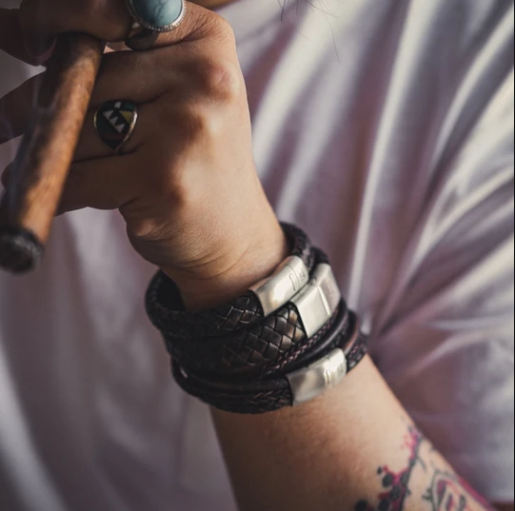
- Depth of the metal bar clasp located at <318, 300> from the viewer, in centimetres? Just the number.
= 33.3
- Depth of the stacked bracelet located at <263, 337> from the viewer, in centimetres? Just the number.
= 32.0
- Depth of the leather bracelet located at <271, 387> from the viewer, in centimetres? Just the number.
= 32.7
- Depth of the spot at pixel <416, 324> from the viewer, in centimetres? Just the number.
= 41.8
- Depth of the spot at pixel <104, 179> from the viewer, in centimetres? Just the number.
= 26.9
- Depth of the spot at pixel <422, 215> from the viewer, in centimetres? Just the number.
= 41.7
